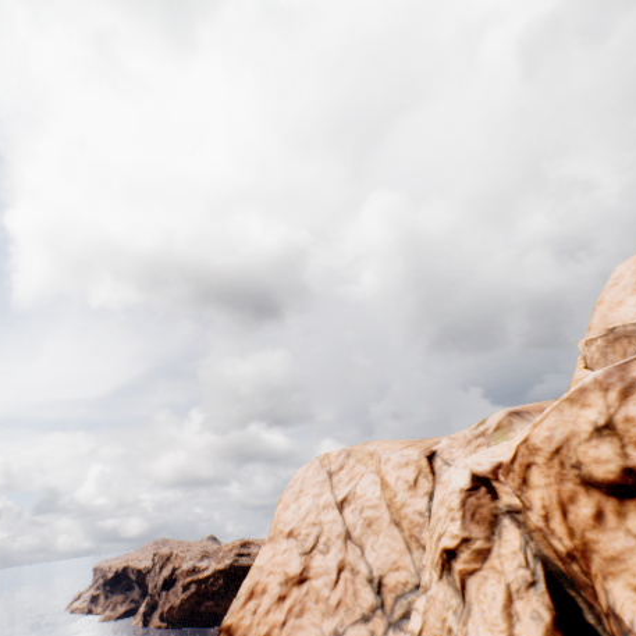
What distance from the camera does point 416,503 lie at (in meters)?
38.1

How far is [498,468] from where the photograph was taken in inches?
1039

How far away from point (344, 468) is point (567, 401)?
36452mm

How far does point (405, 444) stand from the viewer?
44189 mm

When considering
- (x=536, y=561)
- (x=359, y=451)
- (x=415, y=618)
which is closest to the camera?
(x=536, y=561)

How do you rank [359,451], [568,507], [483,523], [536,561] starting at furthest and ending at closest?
[359,451] > [483,523] > [536,561] > [568,507]

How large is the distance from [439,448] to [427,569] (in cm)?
1547

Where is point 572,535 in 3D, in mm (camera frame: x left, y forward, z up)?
(-9172, 16712, -8071)

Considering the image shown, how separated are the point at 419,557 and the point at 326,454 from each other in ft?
65.4

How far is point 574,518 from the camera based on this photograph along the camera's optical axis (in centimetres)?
1663

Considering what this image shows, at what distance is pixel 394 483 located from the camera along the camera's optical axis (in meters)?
40.9

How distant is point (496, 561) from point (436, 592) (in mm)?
5012

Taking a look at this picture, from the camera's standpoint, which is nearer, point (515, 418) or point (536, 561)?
point (536, 561)

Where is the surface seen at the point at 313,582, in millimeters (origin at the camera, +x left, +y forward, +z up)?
(614, 43270, -26955)

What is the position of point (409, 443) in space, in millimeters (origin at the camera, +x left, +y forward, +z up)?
(-8962, 45151, -12989)

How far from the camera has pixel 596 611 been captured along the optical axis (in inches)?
623

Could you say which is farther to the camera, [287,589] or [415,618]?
[287,589]

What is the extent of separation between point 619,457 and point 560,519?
3300 mm

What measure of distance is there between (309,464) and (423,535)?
68.5 ft

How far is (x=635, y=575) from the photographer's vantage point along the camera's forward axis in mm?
14577

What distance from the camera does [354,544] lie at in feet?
141

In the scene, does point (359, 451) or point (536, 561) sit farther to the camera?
point (359, 451)

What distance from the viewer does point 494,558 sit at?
21.4m
